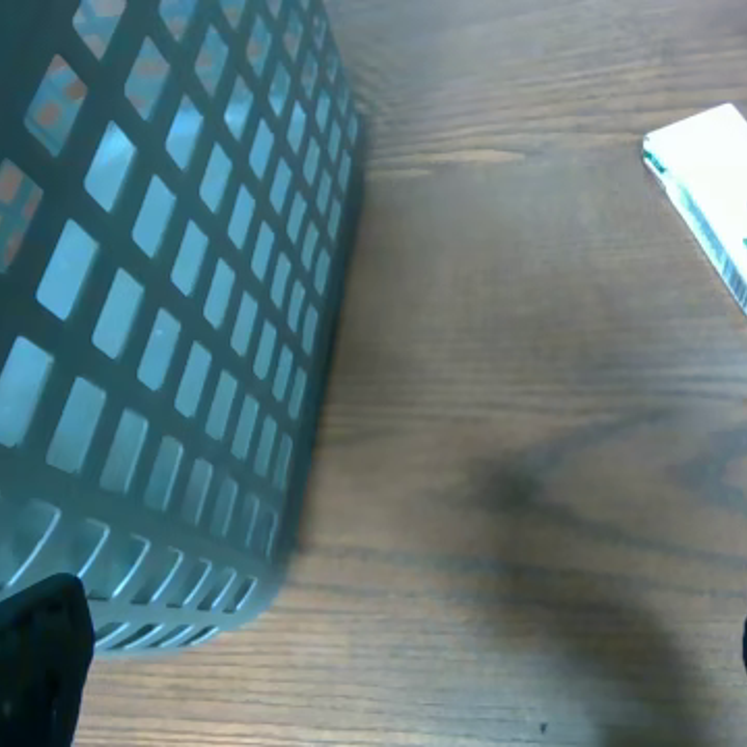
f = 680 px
The end effector reaches the grey basket at <44, 341> with its fingertips after moving 9 centimetres to the left, 1 centimetre up and 8 centimetres forward.
